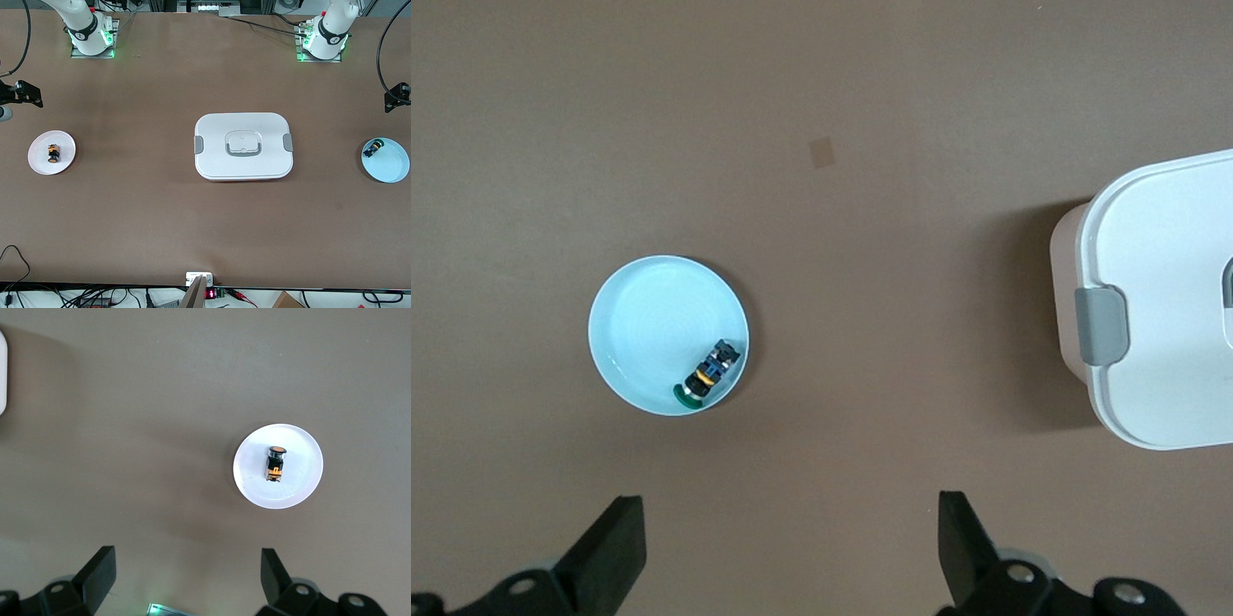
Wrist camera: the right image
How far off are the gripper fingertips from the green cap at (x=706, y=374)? It's 39.8cm.
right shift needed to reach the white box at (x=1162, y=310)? Yep
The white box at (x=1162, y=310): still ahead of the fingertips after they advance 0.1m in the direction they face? Yep
